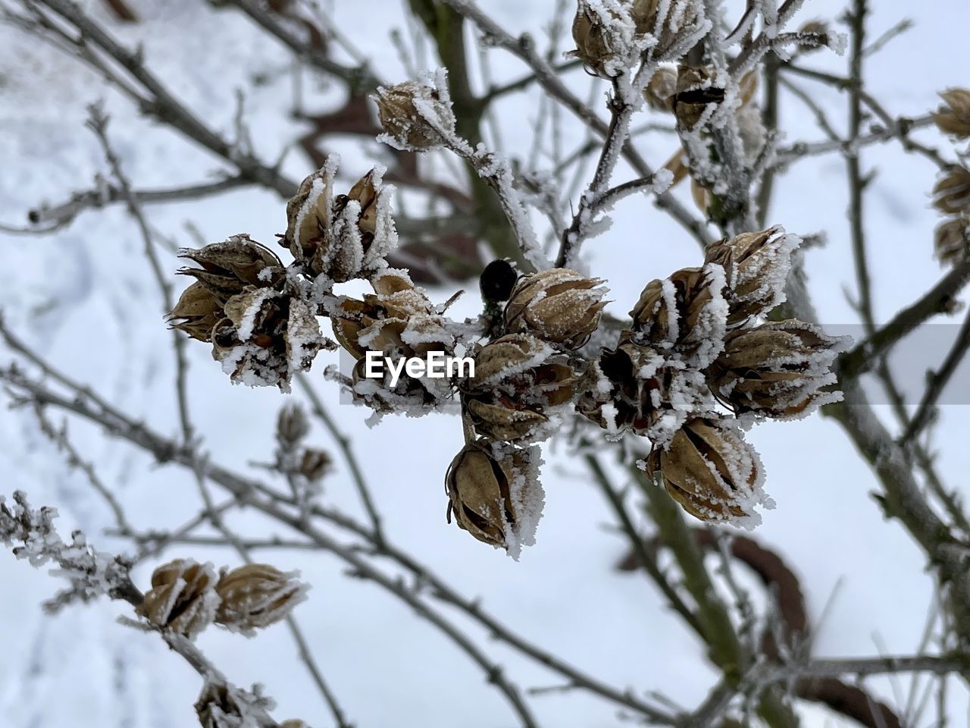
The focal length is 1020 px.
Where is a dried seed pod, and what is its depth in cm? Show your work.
Pixel: (777, 369)
Edge pixels: (708, 381), (849, 343)
Span in pixels = √((849 - 708)² + (381 - 343)²) = 146 px
True span ≈ 2.5 cm
Depth = focal length · true span / span in pixels = 1020 · 2.5 / 146 = 17.5 cm
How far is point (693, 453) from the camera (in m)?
0.17
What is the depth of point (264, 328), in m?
0.17
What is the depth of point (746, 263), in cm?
17.6
